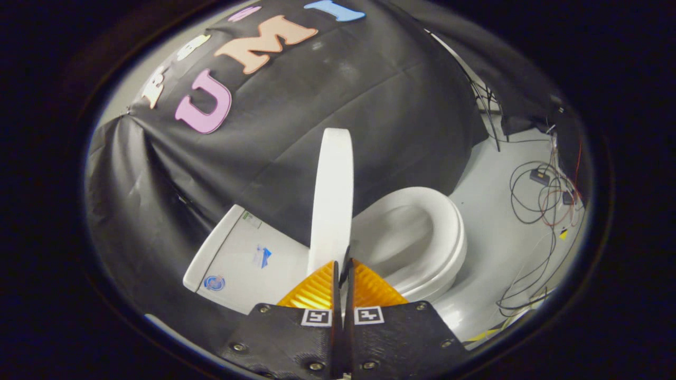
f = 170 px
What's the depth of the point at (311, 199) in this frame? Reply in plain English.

It's 73.1cm away.

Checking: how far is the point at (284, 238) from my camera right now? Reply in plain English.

Its depth is about 50.8cm.

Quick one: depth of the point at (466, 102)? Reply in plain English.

Roughly 56.9cm.

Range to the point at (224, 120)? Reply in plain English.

About 54.3cm.

